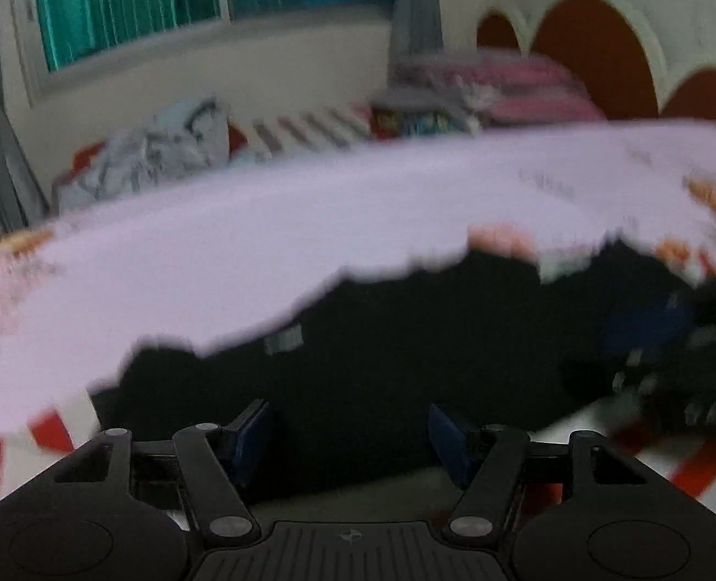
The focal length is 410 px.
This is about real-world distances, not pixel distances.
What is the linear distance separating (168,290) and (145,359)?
0.243 feet

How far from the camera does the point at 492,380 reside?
195 millimetres

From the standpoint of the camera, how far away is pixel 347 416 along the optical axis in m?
0.182

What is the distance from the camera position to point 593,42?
3.531 ft

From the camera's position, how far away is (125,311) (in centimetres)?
25.0

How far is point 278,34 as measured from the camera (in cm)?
146.6

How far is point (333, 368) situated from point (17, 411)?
0.660 feet

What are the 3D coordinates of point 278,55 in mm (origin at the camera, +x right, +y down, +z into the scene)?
(-329, -994, 1505)

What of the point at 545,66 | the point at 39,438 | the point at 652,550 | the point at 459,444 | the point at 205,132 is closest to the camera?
the point at 652,550

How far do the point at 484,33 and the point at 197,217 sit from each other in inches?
73.90

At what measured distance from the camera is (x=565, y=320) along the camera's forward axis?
8.79 inches

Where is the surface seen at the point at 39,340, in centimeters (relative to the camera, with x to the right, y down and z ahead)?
(-22.9, 3.3, 22.9)

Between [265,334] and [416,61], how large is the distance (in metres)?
1.263

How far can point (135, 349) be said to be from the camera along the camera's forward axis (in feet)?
0.707

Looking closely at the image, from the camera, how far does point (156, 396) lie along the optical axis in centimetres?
18.5

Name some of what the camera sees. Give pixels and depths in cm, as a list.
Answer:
- small grey tag (283, 340): 22.4 cm
- crumpled black cloth garment (406, 347): 21.7 cm

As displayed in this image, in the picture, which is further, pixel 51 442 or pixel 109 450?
pixel 51 442

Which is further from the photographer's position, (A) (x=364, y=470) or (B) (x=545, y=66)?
(B) (x=545, y=66)
